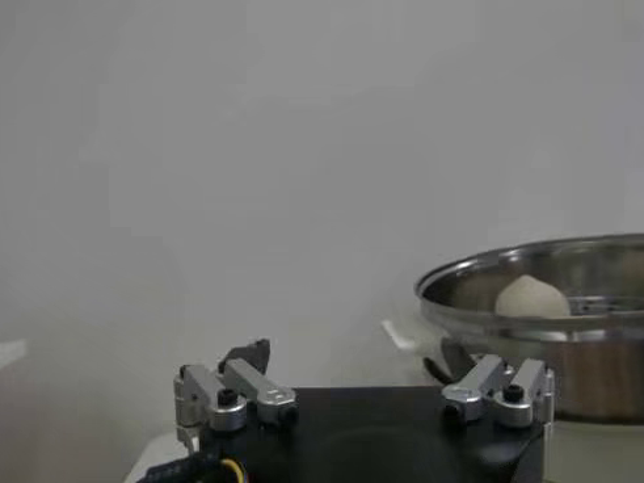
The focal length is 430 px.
Along the camera's viewing axis, the baozi at (531, 295) is 44.5cm out.
Measured point to point, the baozi at (531, 295) and the steamer at (594, 328) are 18.3cm apart.
Measured from the camera, the spot at pixel (101, 99) is 64.7cm away.
Between the steamer at (594, 328) and the spot at pixel (219, 84), the nearer to the camera turns out to be the steamer at (594, 328).
In the real scene, the spot at pixel (177, 353) and the spot at pixel (138, 265) are separated by 15.3cm, point to point.
The estimated distance from the spot at pixel (19, 429) to the spot at pixel (219, 84) is 63.3cm.
The spot at pixel (91, 356) and the spot at pixel (101, 99) sit about 39.7cm from each other.
